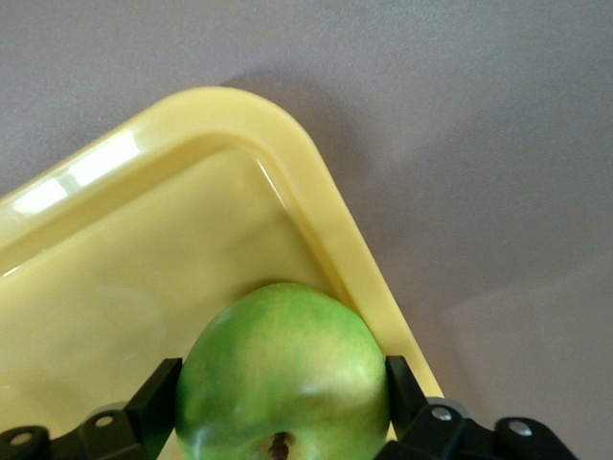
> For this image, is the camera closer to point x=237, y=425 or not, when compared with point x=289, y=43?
Yep.
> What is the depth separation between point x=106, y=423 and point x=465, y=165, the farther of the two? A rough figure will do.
The additional distance from the camera to point x=465, y=165, beyond point x=106, y=423, is 5 cm.
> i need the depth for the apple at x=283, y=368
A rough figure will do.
Judging by eye, the apple at x=283, y=368 is 12 cm from the camera.
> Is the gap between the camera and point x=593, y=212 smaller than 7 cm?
Nope.
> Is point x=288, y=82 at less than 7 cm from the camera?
Nope.
